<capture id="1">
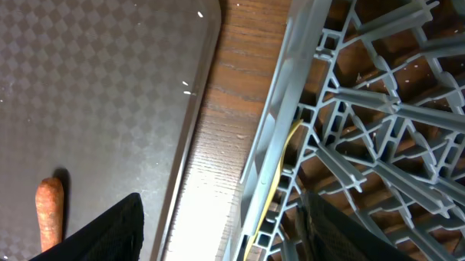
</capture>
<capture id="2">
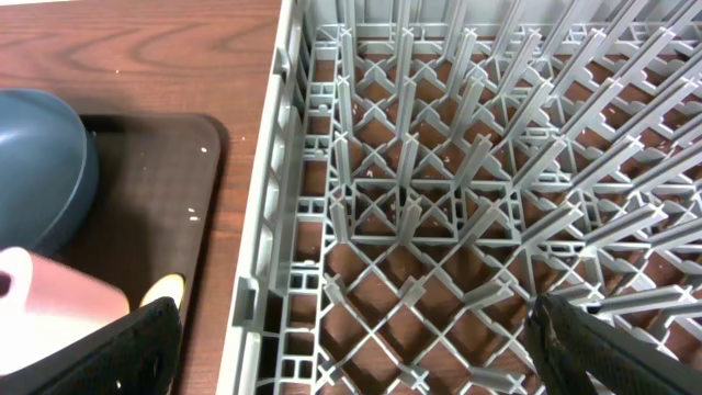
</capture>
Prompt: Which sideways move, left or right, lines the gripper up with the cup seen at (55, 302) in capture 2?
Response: left

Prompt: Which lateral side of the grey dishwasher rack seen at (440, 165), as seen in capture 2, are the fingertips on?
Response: left

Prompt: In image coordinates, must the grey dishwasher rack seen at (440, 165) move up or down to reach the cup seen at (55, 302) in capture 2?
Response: down

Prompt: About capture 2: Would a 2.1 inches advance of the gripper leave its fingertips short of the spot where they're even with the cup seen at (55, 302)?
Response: yes

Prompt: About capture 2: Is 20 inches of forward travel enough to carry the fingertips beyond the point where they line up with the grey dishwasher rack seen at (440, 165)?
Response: yes

